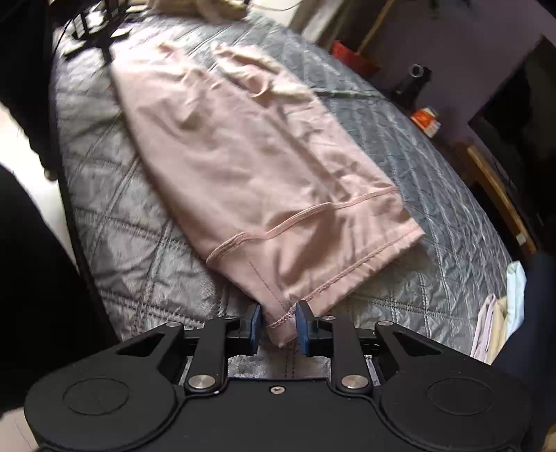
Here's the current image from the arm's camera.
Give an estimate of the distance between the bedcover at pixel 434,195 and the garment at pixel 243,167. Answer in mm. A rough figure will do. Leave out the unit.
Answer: 326
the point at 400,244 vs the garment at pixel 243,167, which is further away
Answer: point at 400,244
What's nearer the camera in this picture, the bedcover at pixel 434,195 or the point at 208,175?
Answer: point at 208,175
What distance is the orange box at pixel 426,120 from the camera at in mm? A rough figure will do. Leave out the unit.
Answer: 819
